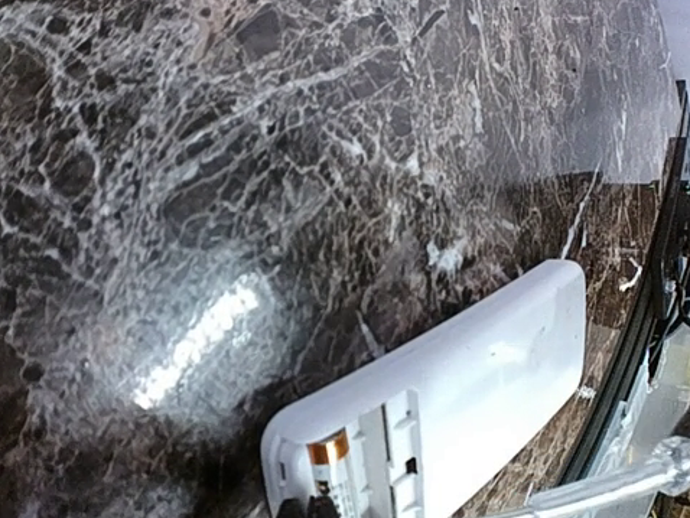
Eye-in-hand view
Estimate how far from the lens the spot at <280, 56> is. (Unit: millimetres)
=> The depth is 95 mm.
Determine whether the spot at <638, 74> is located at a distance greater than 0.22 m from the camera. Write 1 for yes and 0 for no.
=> 1
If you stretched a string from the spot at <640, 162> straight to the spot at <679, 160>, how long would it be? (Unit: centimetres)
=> ~15.7 cm
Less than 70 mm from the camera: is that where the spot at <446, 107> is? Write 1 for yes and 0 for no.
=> 0
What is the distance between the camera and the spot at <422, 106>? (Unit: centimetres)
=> Maybe 12.7 cm.
